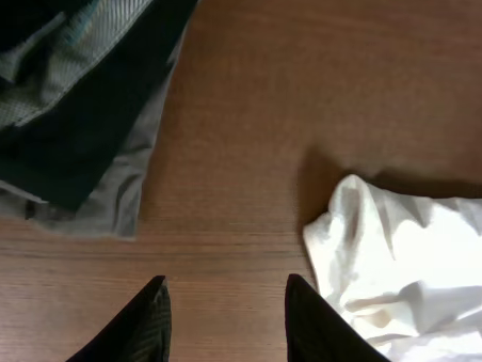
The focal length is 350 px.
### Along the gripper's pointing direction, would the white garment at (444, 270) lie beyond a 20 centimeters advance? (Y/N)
N

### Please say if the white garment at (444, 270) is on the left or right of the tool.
Right, judging by the image.

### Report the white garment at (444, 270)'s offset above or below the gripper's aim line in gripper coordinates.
Shift 12.7 centimeters down.

